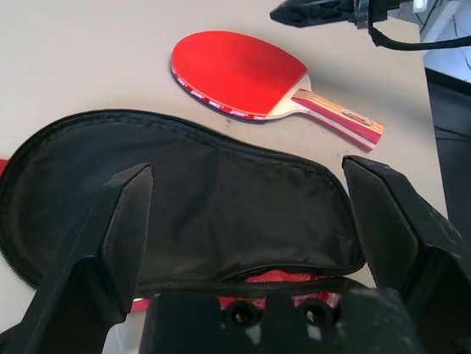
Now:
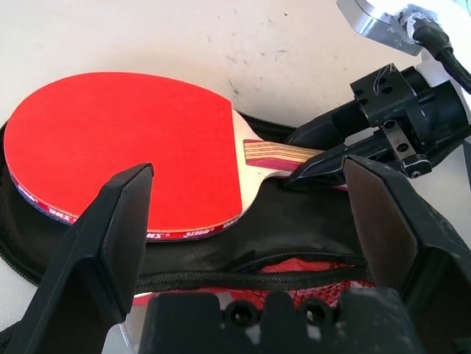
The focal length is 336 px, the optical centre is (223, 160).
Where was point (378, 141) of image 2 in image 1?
hidden
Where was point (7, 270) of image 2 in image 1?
[13, 279]
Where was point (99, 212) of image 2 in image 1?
on the gripper
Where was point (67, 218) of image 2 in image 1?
hidden
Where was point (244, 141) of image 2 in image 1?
moved
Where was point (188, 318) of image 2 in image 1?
on the gripper
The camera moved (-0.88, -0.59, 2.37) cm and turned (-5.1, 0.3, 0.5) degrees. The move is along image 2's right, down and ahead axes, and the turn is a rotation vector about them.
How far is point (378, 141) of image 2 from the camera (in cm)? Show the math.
In image 1: hidden, so can't triangulate
Depth by eye ≈ 21.5 cm
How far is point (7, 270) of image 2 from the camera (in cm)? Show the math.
In image 1: (13, 279)
Lens distortion: small
With the camera's turn undone = (13, 279) rotated by (5.1, -0.3, -0.5) degrees = (17, 248)
Parallax in y = 248 - 270 = -22 px
Pixels from centre = 248 - 160 = 88 px
Depth = (focal length * move down - pixels from centre * move ahead) / parallax = (336 * (-0.59) - 88 * 2.37) / (-22) = (-198.24 - 208.56) / (-22) = -406.8 / (-22) = 18.5 cm
